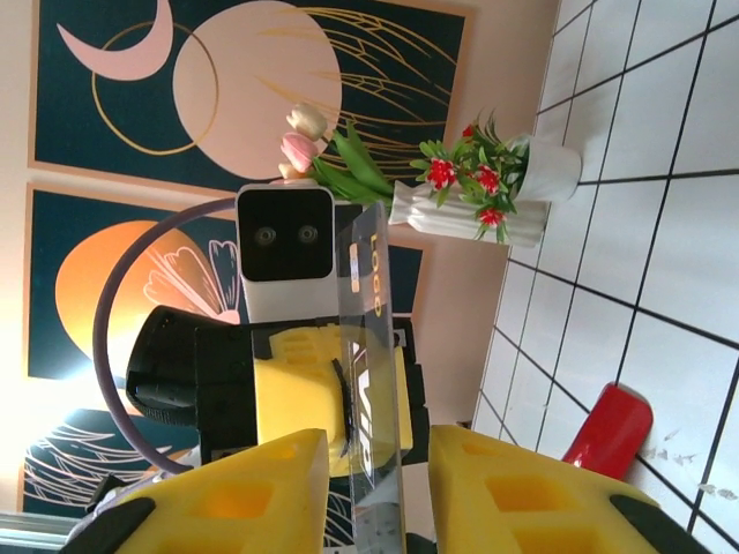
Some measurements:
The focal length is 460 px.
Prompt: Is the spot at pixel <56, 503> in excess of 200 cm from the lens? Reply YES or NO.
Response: NO.

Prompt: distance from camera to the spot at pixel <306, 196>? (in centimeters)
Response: 19.8 cm.

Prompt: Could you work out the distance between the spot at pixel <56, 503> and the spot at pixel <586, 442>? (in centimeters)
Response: 88.6 cm.

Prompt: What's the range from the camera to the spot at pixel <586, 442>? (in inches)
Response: 13.9 in.

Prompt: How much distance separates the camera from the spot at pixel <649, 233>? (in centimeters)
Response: 34.6 cm.

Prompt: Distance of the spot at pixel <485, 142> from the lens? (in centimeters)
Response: 46.1 cm.

